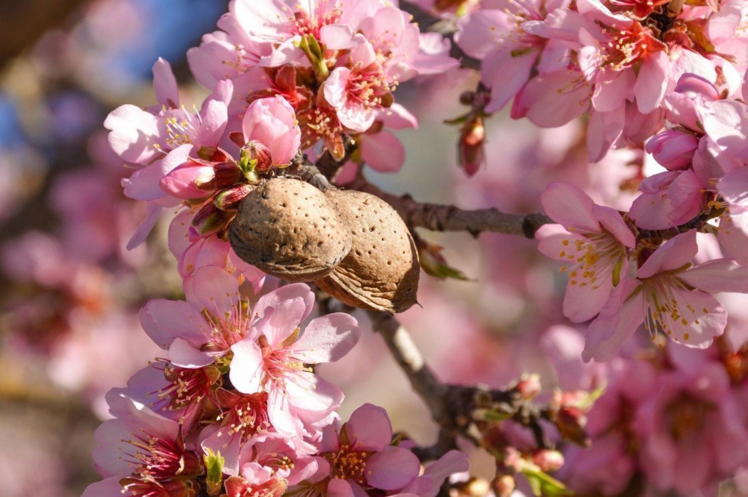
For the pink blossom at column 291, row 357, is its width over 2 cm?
yes

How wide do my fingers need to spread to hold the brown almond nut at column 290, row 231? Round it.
2 cm

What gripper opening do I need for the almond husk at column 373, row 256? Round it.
3 cm

